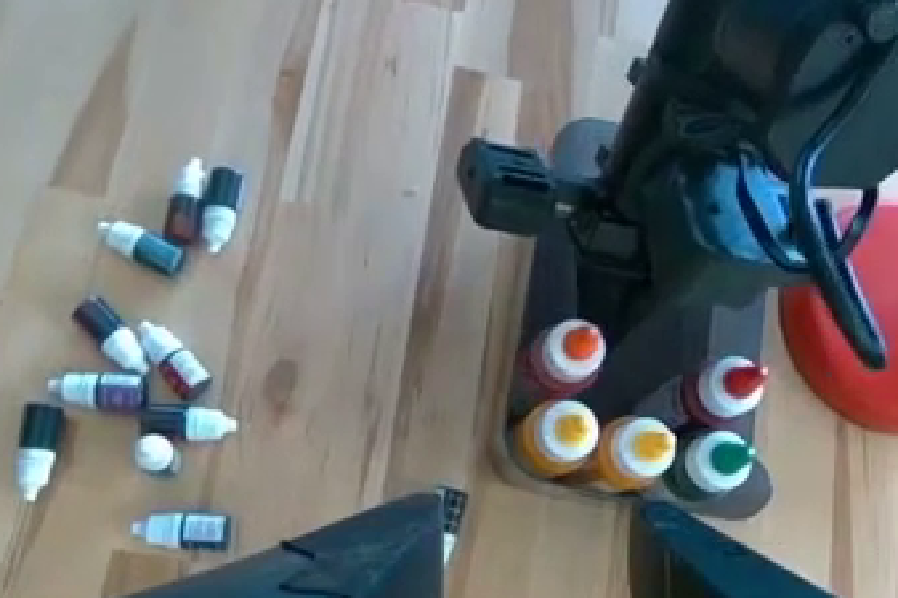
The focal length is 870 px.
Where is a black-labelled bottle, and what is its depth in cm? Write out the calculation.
Position in the image: (96, 317)
Endpoints: (85, 304), (144, 372)
Span in the image = sqrt((144 - 85)^2 + (372 - 304)^2) = 90 px
Physical span: about 4.7 cm
Depth = focal length * physical span / span in the image = 870 * 4.7 / 90 = 45.4 cm
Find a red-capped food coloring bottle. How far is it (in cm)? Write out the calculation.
Position in the image: (564, 357)
Endpoints: (549, 327), (566, 394)
Span in the image = sqrt((566 - 549)^2 + (394 - 327)^2) = 69 px
Physical span: about 3.4 cm
Depth = focal length * physical span / span in the image = 870 * 3.4 / 69 = 42.9 cm
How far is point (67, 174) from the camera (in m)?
0.484
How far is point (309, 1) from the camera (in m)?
0.534
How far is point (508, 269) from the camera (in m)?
0.515
